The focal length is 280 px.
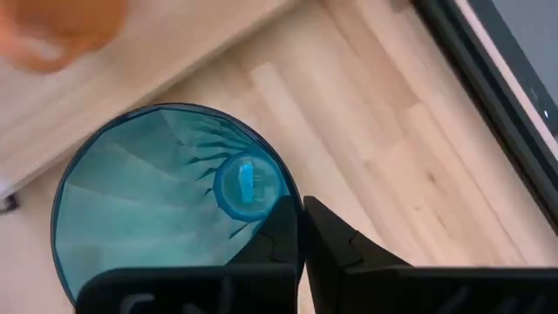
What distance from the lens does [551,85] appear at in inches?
9.23

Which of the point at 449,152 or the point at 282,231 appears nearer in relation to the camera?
the point at 282,231

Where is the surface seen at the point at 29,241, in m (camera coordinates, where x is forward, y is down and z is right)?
(0.279, 0.082, -0.246)

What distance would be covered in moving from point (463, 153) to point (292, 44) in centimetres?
18.0

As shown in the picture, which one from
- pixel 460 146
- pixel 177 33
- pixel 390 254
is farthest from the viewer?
pixel 460 146

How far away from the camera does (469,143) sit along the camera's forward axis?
0.811ft

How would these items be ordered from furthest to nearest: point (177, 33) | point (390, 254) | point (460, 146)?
point (460, 146), point (177, 33), point (390, 254)

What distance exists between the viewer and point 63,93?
0.745 feet

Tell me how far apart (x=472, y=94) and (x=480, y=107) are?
0.044ft

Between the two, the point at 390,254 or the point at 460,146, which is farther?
the point at 460,146

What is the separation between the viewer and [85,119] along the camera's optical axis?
22.5 cm

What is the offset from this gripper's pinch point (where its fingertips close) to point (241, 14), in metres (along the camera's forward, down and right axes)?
(0.109, -0.131, -0.037)

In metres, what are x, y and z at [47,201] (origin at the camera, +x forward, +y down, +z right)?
(0.277, 0.041, -0.226)

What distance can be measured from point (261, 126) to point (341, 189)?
92 mm

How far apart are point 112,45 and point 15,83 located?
89mm

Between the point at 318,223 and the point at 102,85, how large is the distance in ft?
0.73

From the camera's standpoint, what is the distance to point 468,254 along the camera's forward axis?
245 mm

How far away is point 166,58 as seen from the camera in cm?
22.2

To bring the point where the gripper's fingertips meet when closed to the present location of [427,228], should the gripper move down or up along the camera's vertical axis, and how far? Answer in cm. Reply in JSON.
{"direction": "down", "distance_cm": 4.2}

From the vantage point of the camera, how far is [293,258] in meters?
0.06

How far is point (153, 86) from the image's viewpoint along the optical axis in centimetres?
22.2

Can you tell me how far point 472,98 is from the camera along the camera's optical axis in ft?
0.81

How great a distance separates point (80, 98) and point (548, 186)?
388 millimetres

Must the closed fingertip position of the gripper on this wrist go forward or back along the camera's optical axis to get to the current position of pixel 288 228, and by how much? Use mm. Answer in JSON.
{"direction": "back", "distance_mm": 33}

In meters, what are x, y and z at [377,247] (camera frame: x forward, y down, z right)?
(0.065, 0.020, 0.023)

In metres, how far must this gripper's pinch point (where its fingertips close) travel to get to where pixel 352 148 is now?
0.16
